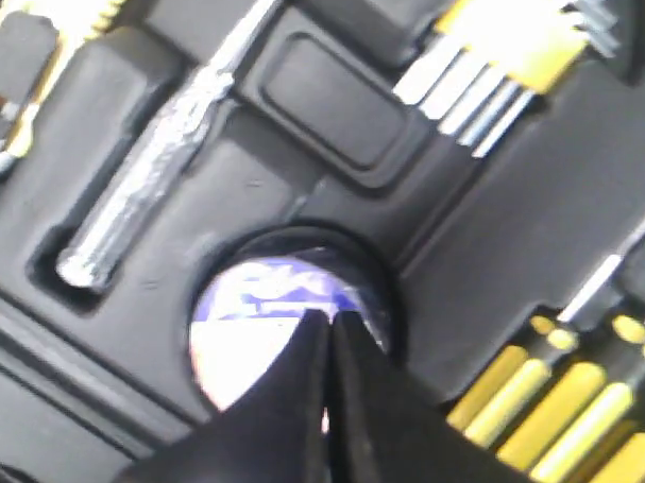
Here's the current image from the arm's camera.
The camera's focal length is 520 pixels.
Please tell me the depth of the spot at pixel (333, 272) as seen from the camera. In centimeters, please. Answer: About 13.8 cm
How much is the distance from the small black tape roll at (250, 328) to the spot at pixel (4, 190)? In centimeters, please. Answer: About 7.7 cm
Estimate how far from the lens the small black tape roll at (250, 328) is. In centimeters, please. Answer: About 13.7 cm
